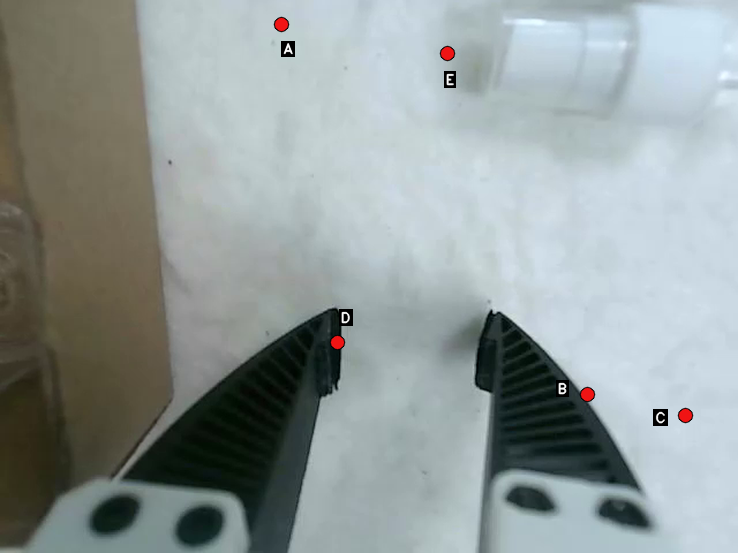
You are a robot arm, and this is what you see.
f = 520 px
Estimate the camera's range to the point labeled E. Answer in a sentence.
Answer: It's 0.112 metres away.
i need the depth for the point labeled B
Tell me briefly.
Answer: Estimated at 0.128 metres.
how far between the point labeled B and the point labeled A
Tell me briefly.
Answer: Best guess: 0.110 metres.
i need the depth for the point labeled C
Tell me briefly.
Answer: 0.129 metres or so.
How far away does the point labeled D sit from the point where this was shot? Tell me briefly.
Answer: Depth: 0.119 metres.
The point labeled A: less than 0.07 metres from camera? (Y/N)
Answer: N.
